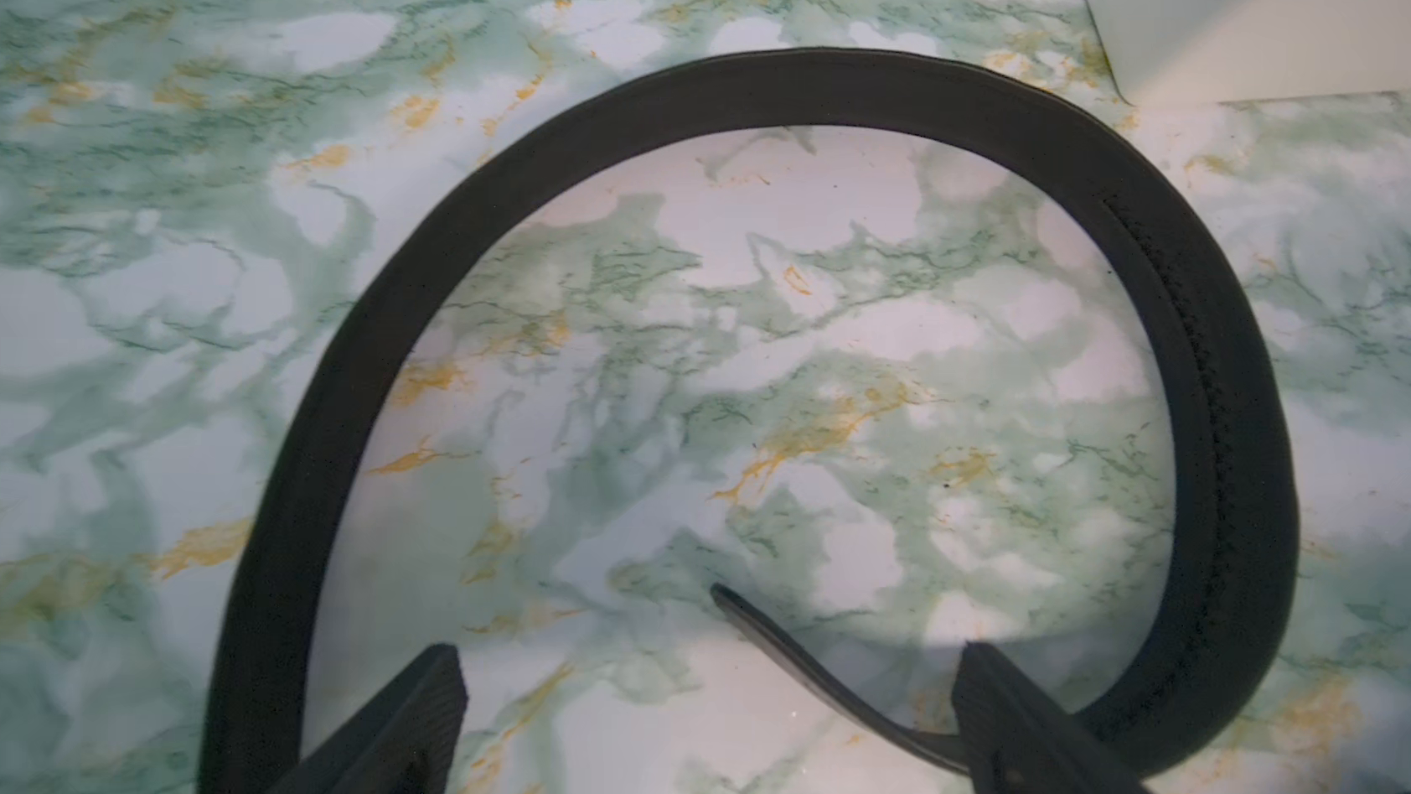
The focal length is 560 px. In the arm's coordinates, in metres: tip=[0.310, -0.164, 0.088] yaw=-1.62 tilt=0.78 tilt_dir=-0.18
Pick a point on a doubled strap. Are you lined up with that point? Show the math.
Doubled strap: pixel (1199, 666)
Going straight down, the gripper lands at: (662, 621)
Gap right in the picture ≈ 0.153 m
Gap up in the picture ≈ -0.012 m
Picture right, in the arm's axes = (cos(yaw), sin(yaw)) = (cos(-1.62), sin(-1.62)) = (-0.049, -0.999)
Picture up, in the arm's axes = (-sin(yaw), cos(yaw)) = (0.999, -0.049)
Move = gap right × picture right + gap up × picture up = 0.153 × (-0.049, -0.999) + (-0.012) × (0.999, -0.049) = (-0.019, -0.152) m
Goal = tip + move = (0.310, -0.164) + (-0.019, -0.152) = (0.291, -0.316) m
Distance to move = √((-0.019)² + (-0.152)²) = 0.153 m
Lined up (within 0.02 m)? 0.153 ≥ 0.02, so no
